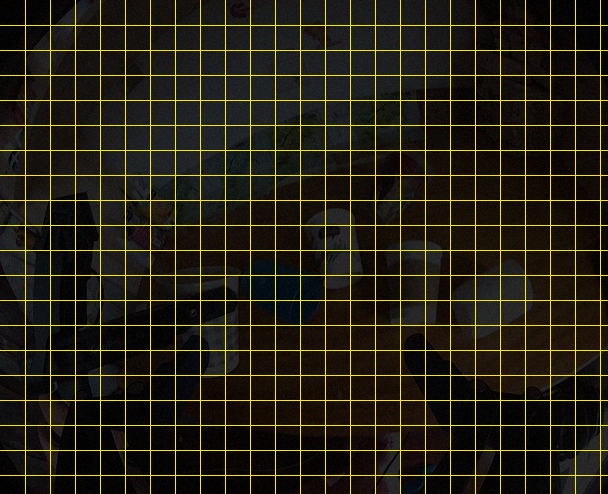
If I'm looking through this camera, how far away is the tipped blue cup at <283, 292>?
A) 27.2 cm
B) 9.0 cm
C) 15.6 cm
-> A)
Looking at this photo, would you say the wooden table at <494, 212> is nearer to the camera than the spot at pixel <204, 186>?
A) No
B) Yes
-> B)
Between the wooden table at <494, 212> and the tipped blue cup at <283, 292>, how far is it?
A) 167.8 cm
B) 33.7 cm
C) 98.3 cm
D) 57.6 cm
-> B)
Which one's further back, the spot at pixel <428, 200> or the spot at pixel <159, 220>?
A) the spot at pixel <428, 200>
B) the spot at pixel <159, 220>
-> B)
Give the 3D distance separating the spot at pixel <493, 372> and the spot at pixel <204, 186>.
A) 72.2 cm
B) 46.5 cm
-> A)
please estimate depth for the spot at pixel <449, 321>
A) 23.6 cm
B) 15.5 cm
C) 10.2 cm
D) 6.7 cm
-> A)
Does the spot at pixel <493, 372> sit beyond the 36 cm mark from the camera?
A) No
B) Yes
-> A)
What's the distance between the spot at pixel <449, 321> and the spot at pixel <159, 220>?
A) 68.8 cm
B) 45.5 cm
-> A)
